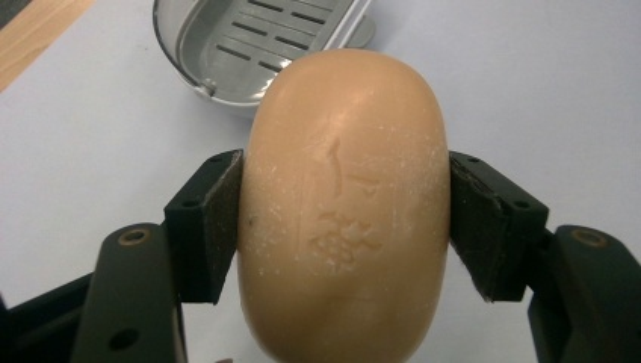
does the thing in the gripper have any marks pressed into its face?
Yes, there's a faint embossed design on it.
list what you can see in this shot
An orange soap-like bar held by black gripper fingers, a grey slatted dish with a clear rim, a white surface and a bit of wood-coloured surface in the corner.
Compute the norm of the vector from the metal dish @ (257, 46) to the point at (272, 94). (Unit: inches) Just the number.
4.0
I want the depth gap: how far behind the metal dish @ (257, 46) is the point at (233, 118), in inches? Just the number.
1.1
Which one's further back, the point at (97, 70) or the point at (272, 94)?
point at (97, 70)
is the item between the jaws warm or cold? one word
Unknown
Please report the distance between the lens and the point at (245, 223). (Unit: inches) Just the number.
3.2
